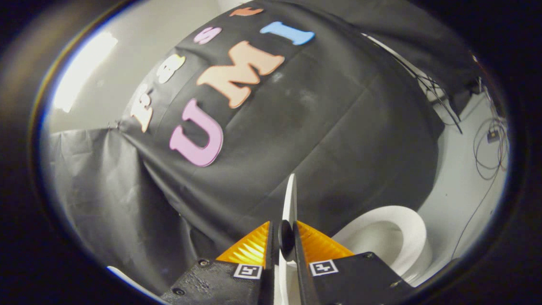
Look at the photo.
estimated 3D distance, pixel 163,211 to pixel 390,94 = 123.6 centimeters
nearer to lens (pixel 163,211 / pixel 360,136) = pixel 360,136
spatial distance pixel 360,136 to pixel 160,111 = 112.6 centimeters
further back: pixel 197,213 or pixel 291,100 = pixel 197,213
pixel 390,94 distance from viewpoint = 44.5 centimeters
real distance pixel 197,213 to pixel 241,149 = 46.9 centimeters
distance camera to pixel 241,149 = 64.4 centimeters
